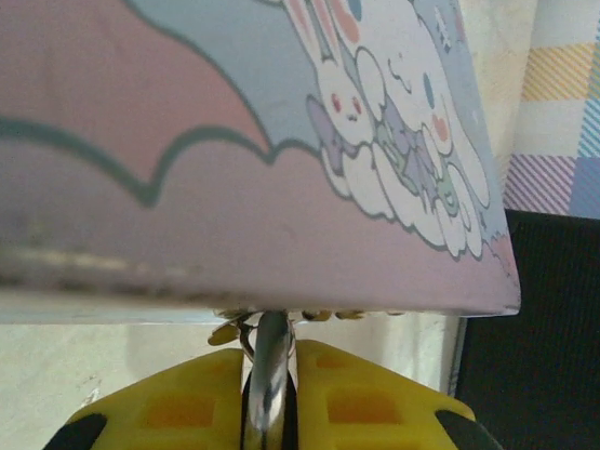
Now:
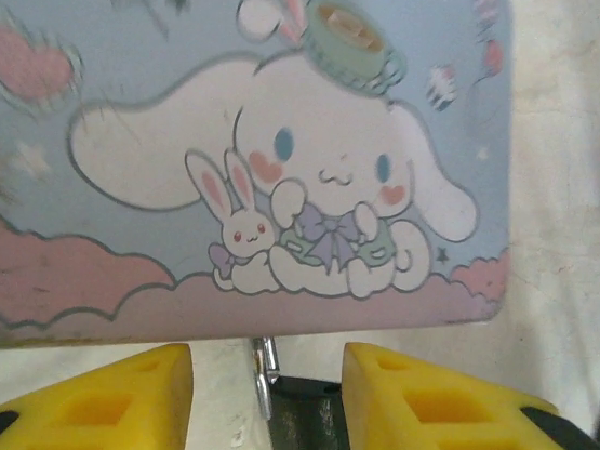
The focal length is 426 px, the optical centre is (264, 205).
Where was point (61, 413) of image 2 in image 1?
on the gripper
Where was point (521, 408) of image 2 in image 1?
on the gripper
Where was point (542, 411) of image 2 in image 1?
on the gripper
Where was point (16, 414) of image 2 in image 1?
on the gripper
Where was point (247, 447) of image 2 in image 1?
hidden
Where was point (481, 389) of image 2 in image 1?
on the gripper
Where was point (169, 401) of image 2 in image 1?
on the gripper
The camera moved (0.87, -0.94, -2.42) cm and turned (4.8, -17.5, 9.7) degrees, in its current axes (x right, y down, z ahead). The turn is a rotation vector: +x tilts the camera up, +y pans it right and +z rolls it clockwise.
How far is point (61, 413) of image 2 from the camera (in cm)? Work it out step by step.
In image 1: it moves with the camera, so can't triangulate
Estimated depth ≈ 6.5 cm
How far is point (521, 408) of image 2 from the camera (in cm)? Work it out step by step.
In image 1: it moves with the camera, so can't triangulate
Estimated depth ≈ 6.2 cm
